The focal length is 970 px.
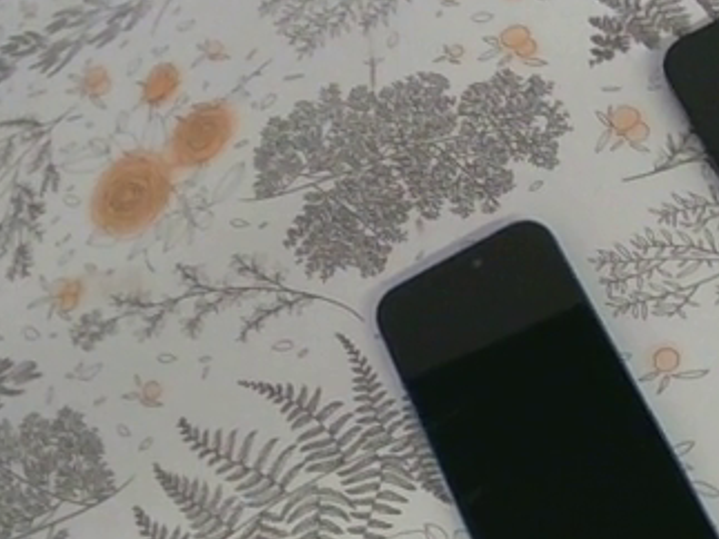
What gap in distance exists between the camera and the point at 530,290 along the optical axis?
338 millimetres

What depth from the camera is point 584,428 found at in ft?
1.029

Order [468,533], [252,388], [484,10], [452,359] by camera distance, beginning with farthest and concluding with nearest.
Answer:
[484,10] > [252,388] > [452,359] > [468,533]

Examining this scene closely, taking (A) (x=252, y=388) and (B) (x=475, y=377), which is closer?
(B) (x=475, y=377)

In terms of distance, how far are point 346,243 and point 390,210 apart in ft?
0.071

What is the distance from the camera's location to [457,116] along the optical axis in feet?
1.263

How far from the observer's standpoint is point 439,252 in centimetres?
36.6

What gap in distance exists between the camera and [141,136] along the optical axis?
0.439 metres

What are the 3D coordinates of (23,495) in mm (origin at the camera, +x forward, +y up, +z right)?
(389, -92, -137)

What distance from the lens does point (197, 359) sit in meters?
0.385

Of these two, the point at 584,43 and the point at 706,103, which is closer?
the point at 706,103

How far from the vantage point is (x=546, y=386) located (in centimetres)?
32.4

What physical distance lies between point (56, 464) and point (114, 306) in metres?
0.069

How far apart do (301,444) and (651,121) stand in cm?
17.5

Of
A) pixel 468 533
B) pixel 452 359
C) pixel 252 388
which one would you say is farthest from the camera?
pixel 252 388

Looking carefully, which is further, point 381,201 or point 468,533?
point 381,201

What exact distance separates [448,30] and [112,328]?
18.7 cm

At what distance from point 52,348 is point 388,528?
17.2 cm

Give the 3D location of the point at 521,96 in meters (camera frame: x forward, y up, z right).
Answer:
(0.378, 0.067, 0.063)

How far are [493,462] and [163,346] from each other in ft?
0.484

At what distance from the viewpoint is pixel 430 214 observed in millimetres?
373

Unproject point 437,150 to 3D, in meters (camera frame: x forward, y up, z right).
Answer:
(0.382, 0.046, 0.031)

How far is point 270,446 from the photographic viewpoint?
359 millimetres
